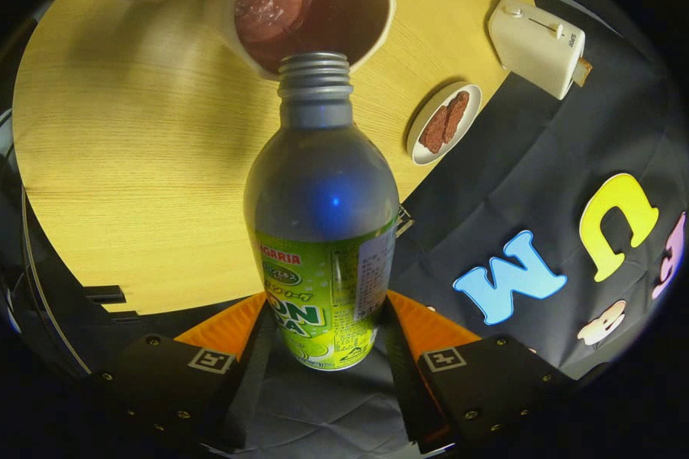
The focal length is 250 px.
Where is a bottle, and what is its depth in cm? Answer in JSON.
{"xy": [320, 216], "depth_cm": 7.7}
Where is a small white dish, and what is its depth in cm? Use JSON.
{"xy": [443, 124], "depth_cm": 40.4}
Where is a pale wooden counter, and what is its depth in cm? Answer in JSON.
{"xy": [127, 162], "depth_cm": 18.1}
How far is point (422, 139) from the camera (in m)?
0.401
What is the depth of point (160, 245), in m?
0.282
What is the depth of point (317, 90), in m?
0.077
